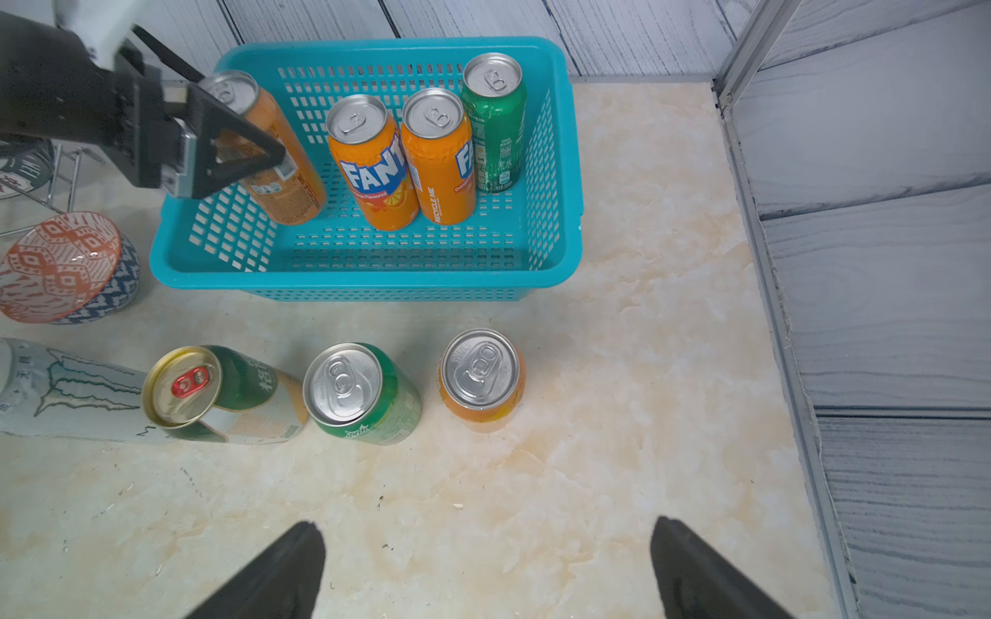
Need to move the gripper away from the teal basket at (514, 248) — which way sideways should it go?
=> Left
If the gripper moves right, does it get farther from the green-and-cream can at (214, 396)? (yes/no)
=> Yes
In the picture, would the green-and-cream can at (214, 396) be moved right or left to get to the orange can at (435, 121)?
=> Right
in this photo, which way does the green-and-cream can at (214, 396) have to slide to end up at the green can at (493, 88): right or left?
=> Right
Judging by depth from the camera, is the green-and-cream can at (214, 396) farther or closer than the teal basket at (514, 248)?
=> Closer
